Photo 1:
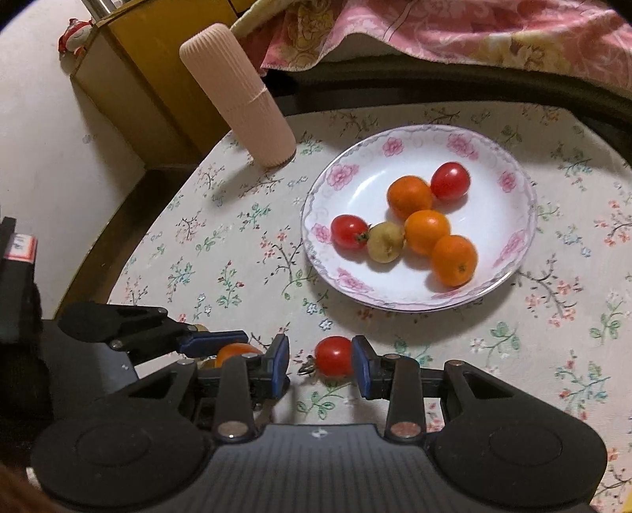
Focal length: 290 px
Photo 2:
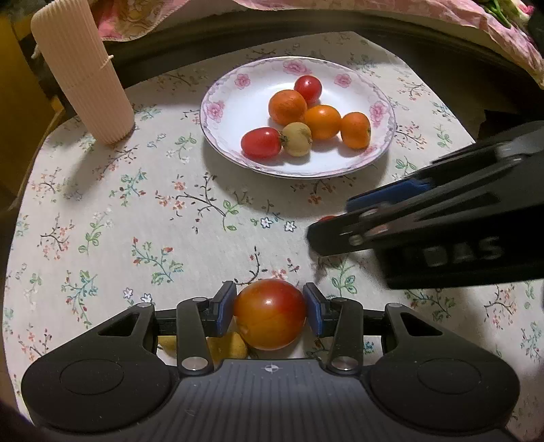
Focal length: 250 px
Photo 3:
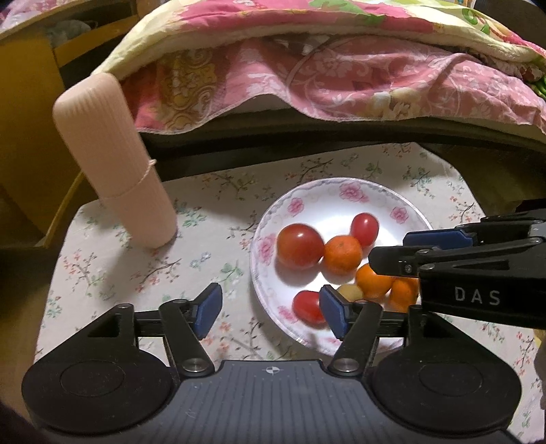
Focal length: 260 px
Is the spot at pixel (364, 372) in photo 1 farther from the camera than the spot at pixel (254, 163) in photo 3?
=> no
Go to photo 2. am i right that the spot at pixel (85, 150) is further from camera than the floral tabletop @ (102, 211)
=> yes
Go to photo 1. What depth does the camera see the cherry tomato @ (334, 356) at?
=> 18.0 cm
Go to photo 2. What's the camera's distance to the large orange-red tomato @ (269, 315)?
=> 12.6 cm
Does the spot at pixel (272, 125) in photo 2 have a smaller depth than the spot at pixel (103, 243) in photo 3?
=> yes
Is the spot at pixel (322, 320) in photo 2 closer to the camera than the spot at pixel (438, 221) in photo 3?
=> yes
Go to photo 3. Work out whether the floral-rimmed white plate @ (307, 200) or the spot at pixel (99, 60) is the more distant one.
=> the spot at pixel (99, 60)
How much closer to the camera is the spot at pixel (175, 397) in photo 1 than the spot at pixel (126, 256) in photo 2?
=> 11.9 cm
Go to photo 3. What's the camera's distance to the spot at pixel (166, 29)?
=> 17.0 cm
